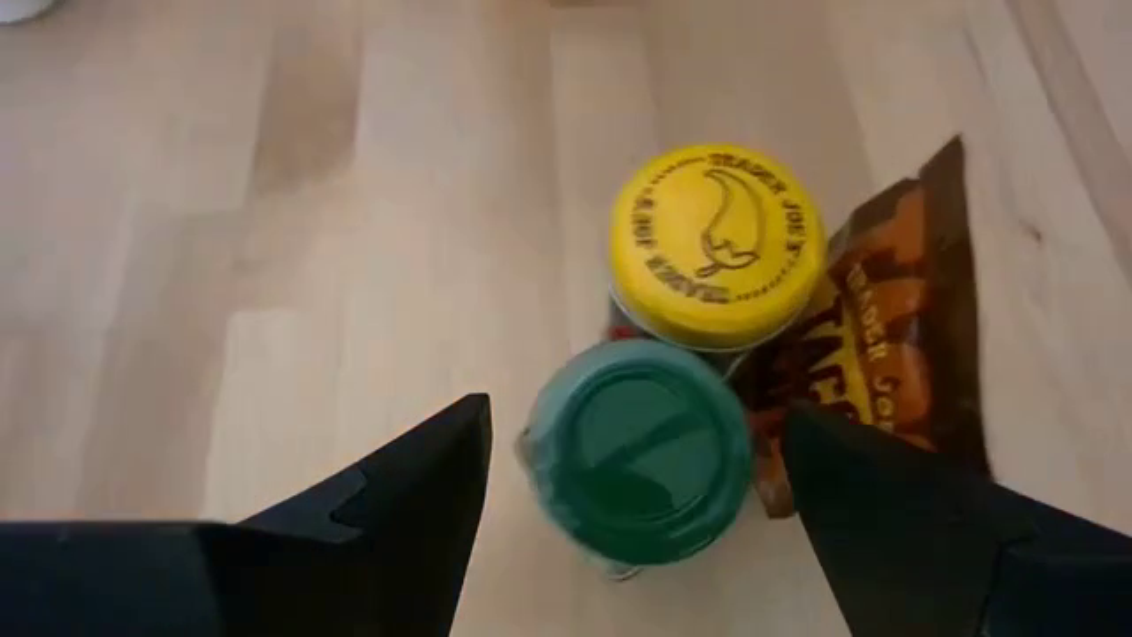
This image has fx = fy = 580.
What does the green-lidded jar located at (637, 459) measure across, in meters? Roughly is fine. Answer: 0.04m
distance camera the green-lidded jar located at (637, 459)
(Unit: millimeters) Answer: 109mm
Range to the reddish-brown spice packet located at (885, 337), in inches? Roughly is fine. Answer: 5in
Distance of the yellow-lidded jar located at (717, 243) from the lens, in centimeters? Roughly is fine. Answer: 12cm
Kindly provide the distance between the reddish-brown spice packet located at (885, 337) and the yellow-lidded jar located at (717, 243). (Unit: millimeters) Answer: 43mm
